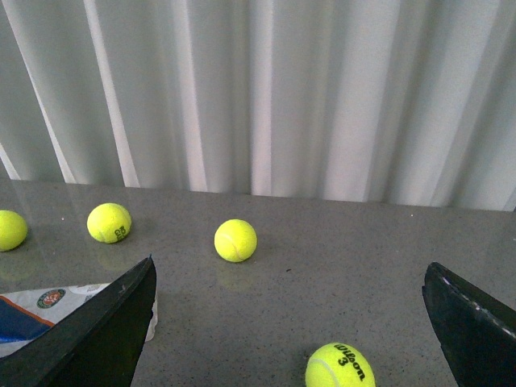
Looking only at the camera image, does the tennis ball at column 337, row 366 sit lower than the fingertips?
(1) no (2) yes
(2)
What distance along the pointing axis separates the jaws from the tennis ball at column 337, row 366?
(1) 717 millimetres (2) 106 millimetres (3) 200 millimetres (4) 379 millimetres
(2)
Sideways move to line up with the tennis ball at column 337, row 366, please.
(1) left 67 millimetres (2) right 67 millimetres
(2)
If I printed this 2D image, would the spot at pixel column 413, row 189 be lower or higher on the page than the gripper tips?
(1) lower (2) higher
(2)
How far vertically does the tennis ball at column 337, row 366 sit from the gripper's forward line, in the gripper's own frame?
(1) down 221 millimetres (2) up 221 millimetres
(1)
